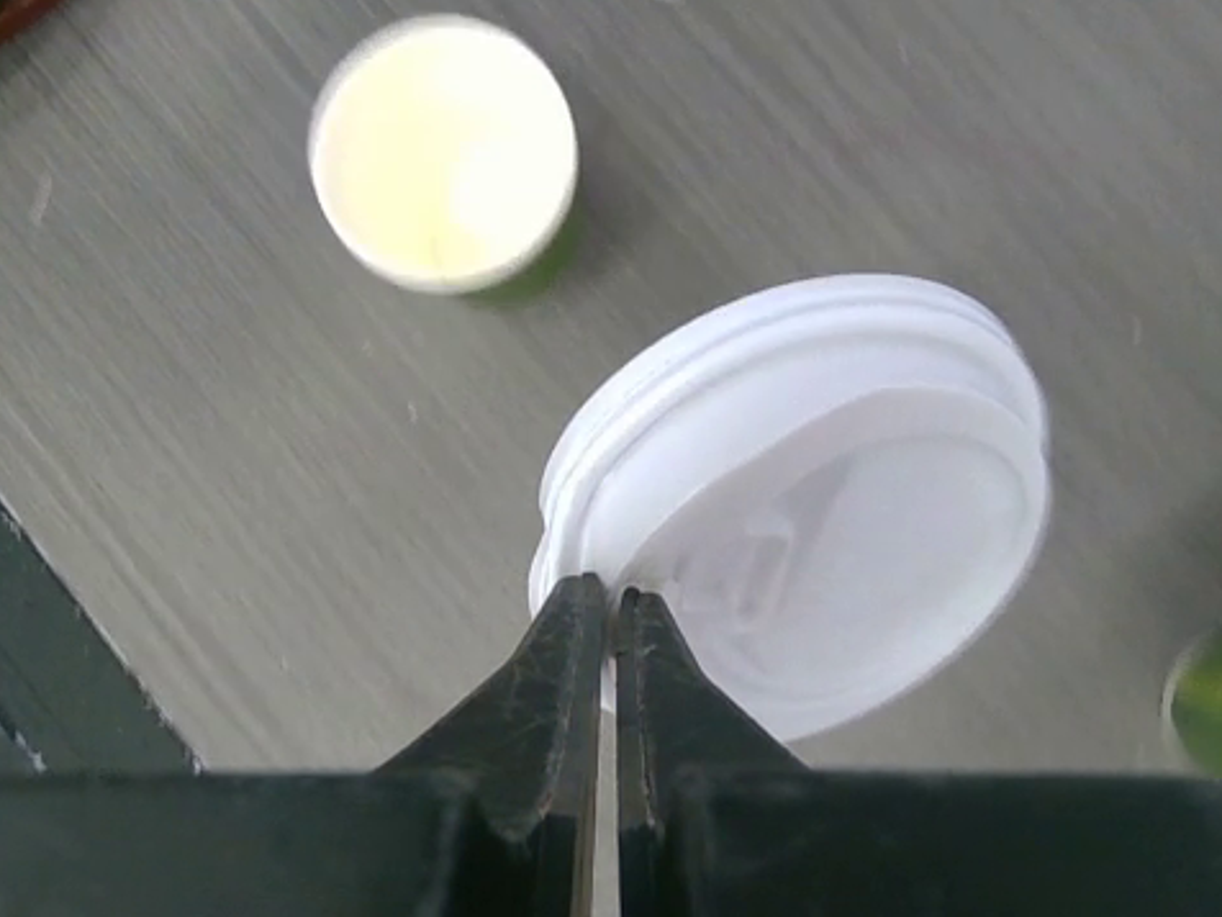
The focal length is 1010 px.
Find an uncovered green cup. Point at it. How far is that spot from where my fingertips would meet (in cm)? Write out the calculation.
Where the fingertips would meet: at (609, 611), depth ~ 14.9 cm
Uncovered green cup: at (445, 152), depth ~ 33.5 cm
Ahead = object depth - fingertip depth = 33.5 - 14.9 = 18.6 cm
Right of the fingertips ~ -5.8 cm
Down from the fingertips ~ -13.0 cm
Distance = sqrt(ahead**2 + right**2 + down**2) = sqrt(18.6**2 + (-5.8)**2 + (-13.0)**2) = 23.4 cm
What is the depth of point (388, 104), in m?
0.34
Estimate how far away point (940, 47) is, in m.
0.43
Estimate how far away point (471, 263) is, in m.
0.33
